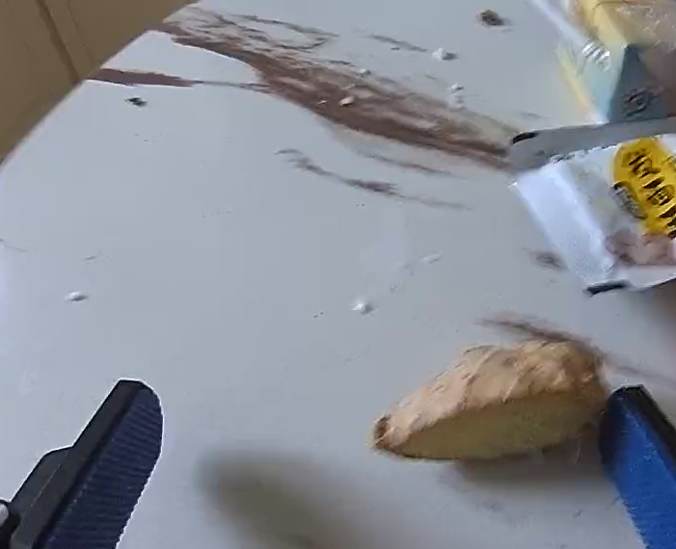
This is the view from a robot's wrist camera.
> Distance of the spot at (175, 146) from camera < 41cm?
yes
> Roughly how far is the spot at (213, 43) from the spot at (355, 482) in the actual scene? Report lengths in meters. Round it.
0.16m
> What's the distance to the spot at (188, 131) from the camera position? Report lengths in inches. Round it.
7in
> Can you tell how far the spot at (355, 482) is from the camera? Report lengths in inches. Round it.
4in
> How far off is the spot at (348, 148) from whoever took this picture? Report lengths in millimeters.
167mm
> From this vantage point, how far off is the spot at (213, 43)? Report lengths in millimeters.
209mm
